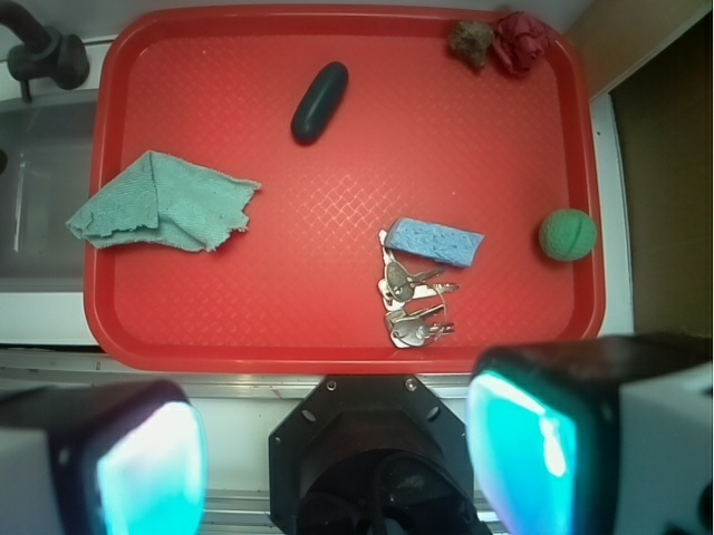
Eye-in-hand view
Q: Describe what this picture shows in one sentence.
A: A red tray beside a sink holds a folded teal cloth, a dark oblong object, a blue sponge, some keys, a green ball and two crumpled-looking lumps, with a gripper at the bottom of the view.
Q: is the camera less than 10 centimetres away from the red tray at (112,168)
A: no
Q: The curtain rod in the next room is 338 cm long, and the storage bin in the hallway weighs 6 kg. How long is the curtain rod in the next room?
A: The curtain rod in the next room is 338 cm long.
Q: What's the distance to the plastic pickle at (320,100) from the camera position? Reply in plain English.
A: The plastic pickle at (320,100) lies at roughly 28 centimetres from the camera.
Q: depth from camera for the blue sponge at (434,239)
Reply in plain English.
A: The depth of the blue sponge at (434,239) is 27 centimetres.
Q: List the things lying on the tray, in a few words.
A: Cloth, dark oblong object, sponge, keys, green ball, brown lump, crumpled red item
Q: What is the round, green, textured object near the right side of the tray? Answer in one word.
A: Ball
